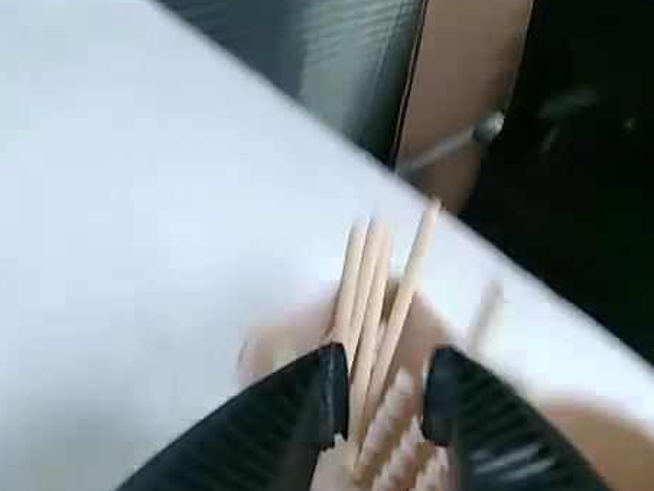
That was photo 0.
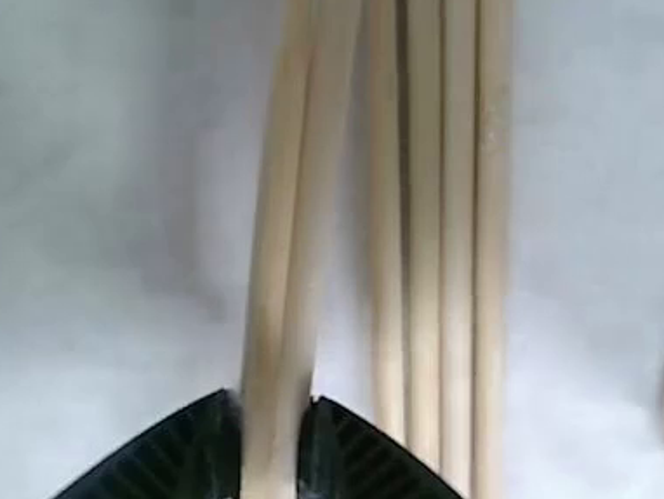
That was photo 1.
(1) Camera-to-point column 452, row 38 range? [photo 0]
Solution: 46.2 inches
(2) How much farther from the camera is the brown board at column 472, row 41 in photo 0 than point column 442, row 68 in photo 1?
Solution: 41.8 inches
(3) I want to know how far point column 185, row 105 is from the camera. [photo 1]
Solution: 5.3 inches
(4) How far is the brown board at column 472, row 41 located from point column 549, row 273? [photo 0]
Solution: 23.6 inches
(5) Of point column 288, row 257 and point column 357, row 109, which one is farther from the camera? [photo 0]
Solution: point column 357, row 109
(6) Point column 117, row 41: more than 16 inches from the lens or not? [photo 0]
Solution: yes
